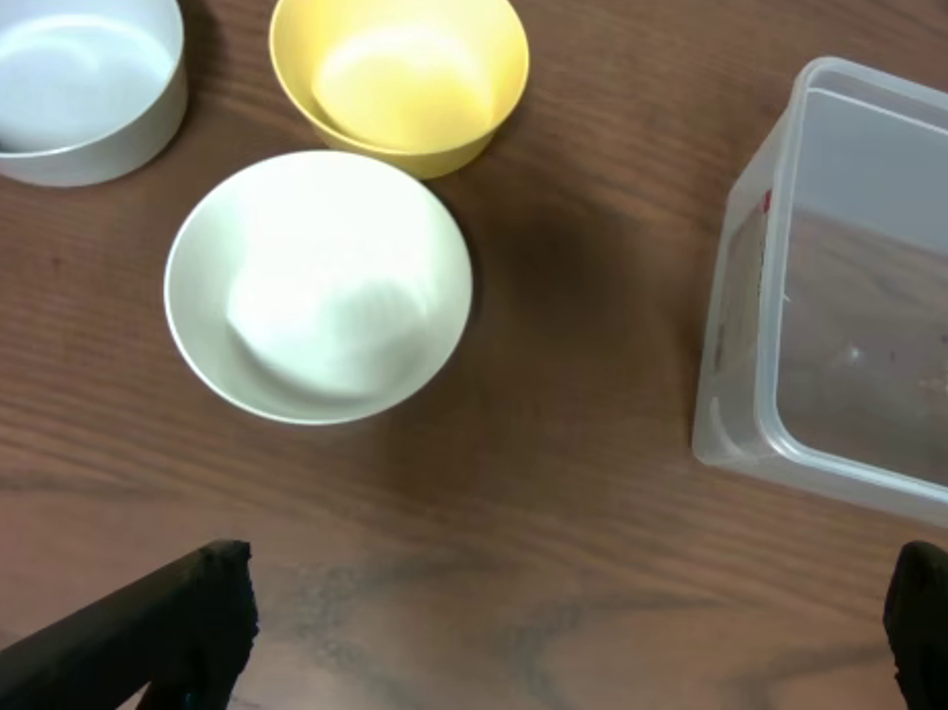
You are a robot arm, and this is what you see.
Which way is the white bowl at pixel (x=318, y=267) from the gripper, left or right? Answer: Going by the photo, left.
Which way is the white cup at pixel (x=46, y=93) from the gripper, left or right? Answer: Going by the photo, left.
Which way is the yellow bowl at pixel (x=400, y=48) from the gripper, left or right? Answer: Going by the photo, left.
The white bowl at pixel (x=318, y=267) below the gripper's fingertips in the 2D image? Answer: No.
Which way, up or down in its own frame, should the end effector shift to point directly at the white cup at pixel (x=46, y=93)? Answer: In gripper coordinates, the vertical direction toward the white cup at pixel (x=46, y=93) is up.
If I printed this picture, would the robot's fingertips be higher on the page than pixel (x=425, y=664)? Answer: Yes.
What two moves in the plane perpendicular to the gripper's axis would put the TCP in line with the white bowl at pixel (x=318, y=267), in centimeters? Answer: Aligning the claw with the white bowl at pixel (x=318, y=267) in the tool frame takes 11.4 cm to the left and 3.3 cm down.
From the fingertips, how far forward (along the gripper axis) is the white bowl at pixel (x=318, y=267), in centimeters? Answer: The white bowl at pixel (x=318, y=267) is 22.6 cm ahead.
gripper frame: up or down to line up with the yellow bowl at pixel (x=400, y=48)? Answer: In the tool frame, pointing straight at the yellow bowl at pixel (x=400, y=48) requires the gripper to move up.
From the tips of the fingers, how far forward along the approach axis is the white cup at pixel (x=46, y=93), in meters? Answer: 0.264 m ahead.
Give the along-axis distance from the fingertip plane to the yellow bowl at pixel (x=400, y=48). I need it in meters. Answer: Around 0.323 m to go.
